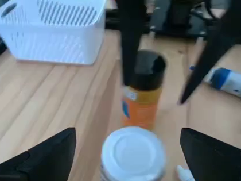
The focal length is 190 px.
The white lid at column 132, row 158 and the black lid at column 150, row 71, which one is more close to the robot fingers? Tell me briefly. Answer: Nearer: the white lid
